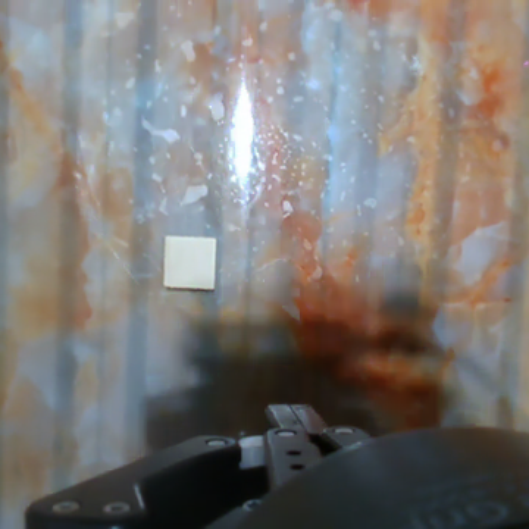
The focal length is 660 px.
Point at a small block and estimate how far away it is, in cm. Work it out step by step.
Location: (190, 263)
Opposite edges: (190, 235), (190, 290)
Size in pixels = 290 - 235 = 55 px
Physical size ≈ 3.1 cm
Distance from the camera = focal length × physical size / size in pixels = 660 × 3.1 / 55 = 37.2 cm
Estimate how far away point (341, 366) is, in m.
0.411
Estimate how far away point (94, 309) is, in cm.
41.9
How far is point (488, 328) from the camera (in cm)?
40.4
